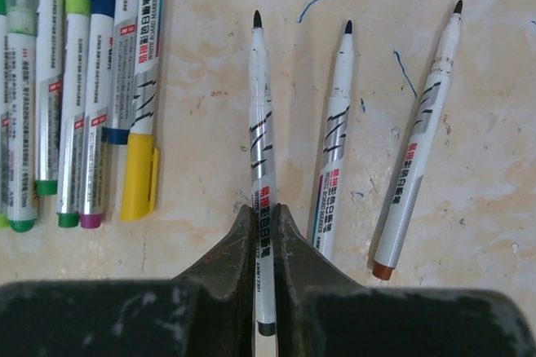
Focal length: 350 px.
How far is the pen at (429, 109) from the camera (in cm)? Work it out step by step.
True size ~ 13.6 cm
Edges: (380, 278), (461, 0)
Apparent size = sqrt((461 - 380)**2 + (278 - 0)**2) = 290 px
Distance from the camera = focal length * true size / apparent size = 350 * 13.6 / 290 = 16.4 cm
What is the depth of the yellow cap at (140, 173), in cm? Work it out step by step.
True size ~ 4.0 cm
Edges: (136, 218), (145, 135)
Apparent size = sqrt((145 - 136)**2 + (218 - 135)**2) = 83 px
Distance from the camera = focal length * true size / apparent size = 350 * 4.0 / 83 = 16.9 cm
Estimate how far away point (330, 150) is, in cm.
16.3
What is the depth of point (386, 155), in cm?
17.2
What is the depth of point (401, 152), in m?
0.172
